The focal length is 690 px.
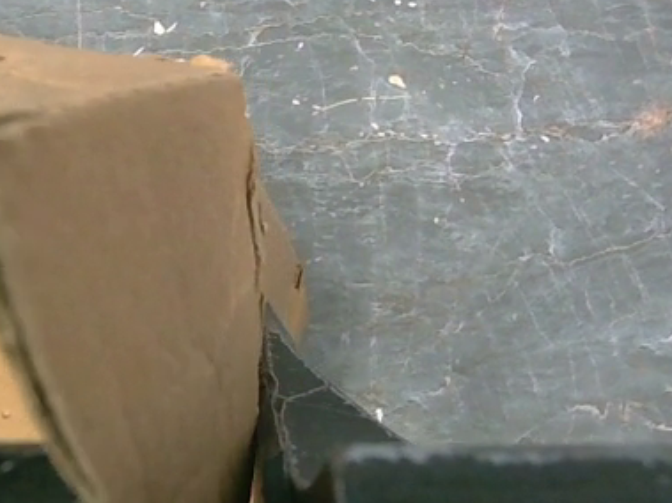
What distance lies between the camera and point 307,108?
34.1cm

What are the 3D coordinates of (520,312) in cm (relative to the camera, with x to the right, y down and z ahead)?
(8.0, 2.7, 31.6)

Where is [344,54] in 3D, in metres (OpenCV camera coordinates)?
(0.004, -0.100, 0.351)

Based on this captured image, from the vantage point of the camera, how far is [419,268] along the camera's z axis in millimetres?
319

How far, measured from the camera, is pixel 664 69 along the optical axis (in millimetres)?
353

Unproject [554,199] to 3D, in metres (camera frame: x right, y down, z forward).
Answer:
(0.099, -0.024, 0.332)

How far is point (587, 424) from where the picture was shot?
11.91 inches

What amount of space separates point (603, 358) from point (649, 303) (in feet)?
0.108

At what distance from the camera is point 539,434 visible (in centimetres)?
30.1

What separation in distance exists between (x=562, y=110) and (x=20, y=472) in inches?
13.60

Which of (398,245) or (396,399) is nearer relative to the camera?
(396,399)

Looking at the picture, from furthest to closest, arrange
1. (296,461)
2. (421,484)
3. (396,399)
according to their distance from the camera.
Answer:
(396,399), (296,461), (421,484)

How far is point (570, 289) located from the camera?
1.048ft

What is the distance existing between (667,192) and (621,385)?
9.3cm

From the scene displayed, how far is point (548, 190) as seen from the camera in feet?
1.092

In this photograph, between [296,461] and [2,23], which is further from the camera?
[2,23]

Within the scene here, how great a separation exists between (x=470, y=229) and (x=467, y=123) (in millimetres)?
54

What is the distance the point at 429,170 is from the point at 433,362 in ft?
0.295

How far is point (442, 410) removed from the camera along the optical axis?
0.302 meters

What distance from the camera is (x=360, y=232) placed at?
323mm

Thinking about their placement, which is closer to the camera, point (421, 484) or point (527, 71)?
point (421, 484)

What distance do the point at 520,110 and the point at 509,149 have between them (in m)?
0.022

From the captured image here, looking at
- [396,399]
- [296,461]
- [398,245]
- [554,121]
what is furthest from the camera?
[554,121]
